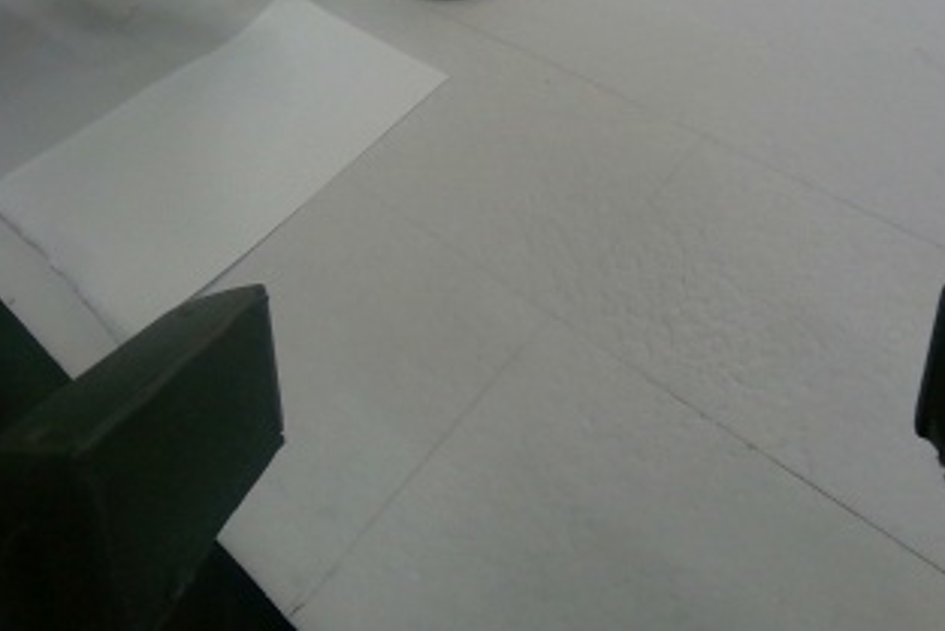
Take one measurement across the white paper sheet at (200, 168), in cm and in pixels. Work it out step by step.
True span ≈ 15.0 cm
Opposite edges: (55, 265), (384, 46)
Apparent span = √((384 - 55)² + (265 - 46)²) = 395 px
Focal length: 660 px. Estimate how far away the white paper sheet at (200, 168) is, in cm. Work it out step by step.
Distance from the camera = focal length × true span / apparent span = 660 × 15.0 / 395 = 25.1 cm
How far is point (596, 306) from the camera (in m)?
0.207
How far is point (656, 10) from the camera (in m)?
0.281
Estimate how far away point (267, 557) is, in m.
0.174
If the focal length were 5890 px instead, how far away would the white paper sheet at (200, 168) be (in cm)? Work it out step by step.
Distance from the camera = focal length × true span / apparent span = 5890 × 15.0 / 395 = 223.7 cm
